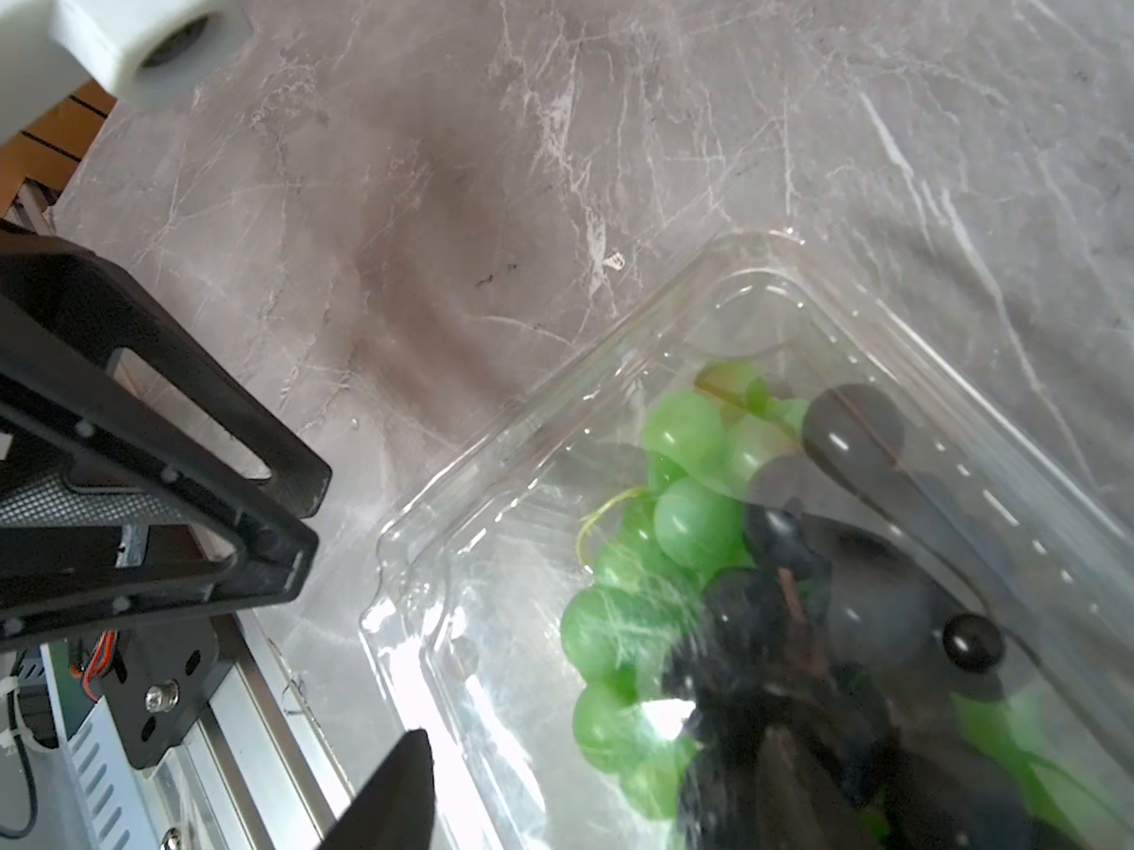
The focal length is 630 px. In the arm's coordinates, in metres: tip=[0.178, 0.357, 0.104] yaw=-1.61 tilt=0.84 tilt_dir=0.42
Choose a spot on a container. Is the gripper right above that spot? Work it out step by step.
Container: at (455, 489)
Going straight down, the gripper lands at: (676, 724)
Error right in the picture ~ -0.104 m
Error up in the picture ~ 0.057 m
Picture right, in the arm's axes = (cos(yaw), sin(yaw)) = (cos(-1.61), sin(-1.61)) = (-0.039, -0.999)
Picture up, in the arm's axes = (-sin(yaw), cos(yaw)) = (0.999, -0.039)
Move = error right * picture right + error up * picture up = -0.104 * (-0.039, -0.999) + 0.057 * (0.999, -0.039) = (0.061, 0.102) m
Goal = tip + move = (0.178, 0.357) + (0.061, 0.102) = (0.239, 0.459) m
Distance to move = sqrt(0.061**2 + 0.102**2) = 0.119 m
Lined up (within 0.02 m)? 0.119 >= 0.02, so no
